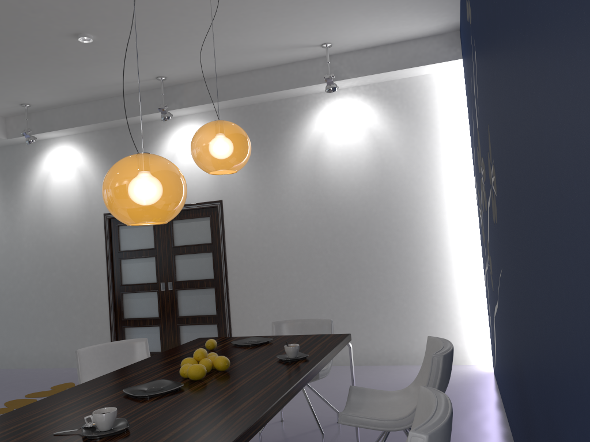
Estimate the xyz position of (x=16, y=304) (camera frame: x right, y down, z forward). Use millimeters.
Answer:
(-3972, 1195, 7285)

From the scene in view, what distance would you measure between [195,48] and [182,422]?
4255 mm

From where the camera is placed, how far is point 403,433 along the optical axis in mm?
3641

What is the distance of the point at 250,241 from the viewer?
6.24 metres

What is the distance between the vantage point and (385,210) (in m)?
5.77

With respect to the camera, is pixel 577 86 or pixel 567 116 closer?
pixel 577 86

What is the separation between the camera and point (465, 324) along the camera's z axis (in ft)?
18.0

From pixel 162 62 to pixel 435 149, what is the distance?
312 centimetres

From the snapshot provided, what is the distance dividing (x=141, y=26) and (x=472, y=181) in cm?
367

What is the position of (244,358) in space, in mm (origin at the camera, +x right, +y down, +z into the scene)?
(-284, 768, 2845)

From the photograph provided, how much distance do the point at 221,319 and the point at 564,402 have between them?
5265 mm

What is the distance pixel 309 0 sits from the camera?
440cm

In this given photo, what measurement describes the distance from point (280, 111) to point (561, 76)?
5252mm

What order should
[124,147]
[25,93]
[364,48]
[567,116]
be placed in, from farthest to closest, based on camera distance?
[124,147] → [25,93] → [364,48] → [567,116]

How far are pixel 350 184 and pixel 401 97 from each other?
113 centimetres

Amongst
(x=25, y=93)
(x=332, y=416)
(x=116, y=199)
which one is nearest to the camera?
(x=116, y=199)

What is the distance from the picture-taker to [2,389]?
603cm

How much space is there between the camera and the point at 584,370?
3.71 ft

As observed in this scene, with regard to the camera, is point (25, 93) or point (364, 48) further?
point (25, 93)

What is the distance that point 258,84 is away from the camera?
596cm

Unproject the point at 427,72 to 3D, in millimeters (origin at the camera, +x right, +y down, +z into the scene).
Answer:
(1458, -1635, 5632)

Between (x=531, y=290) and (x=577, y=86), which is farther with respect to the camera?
(x=531, y=290)

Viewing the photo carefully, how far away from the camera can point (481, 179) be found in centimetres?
410
